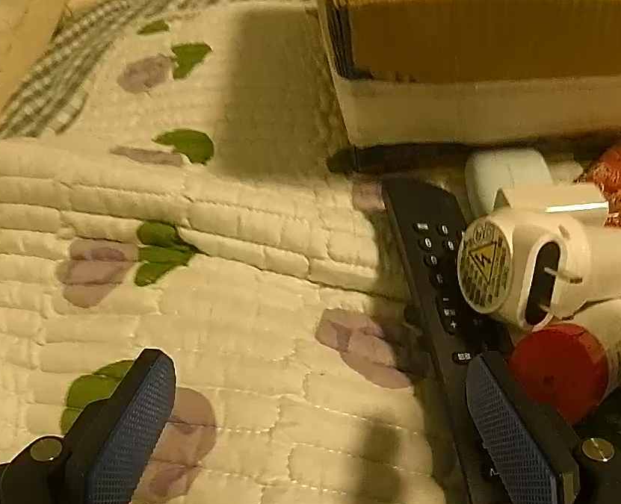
Going straight from pixel (x=562, y=339) to the open cardboard box at (x=515, y=45) covers 12 cm.
Depth-wise, of the floral quilt at (x=202, y=291) and pixel (x=210, y=22), the nearer is the floral quilt at (x=202, y=291).
The open cardboard box at (x=515, y=45) sits 16 cm from the camera.
Looking at pixel (x=518, y=372) and pixel (x=378, y=157), the one further back is pixel (x=378, y=157).
